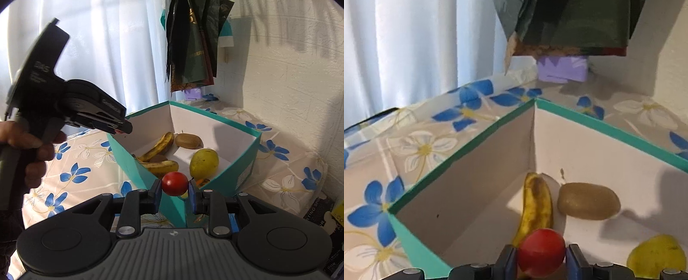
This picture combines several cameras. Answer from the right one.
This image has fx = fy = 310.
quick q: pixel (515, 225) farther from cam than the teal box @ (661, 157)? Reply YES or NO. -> YES
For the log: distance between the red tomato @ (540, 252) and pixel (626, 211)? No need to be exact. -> around 25 centimetres
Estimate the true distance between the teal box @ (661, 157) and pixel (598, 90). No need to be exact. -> around 33 centimetres
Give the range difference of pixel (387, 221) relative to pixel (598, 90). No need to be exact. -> around -25 centimetres
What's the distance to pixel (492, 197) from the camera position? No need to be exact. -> around 35 centimetres
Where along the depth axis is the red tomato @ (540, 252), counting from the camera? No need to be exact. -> around 13 centimetres
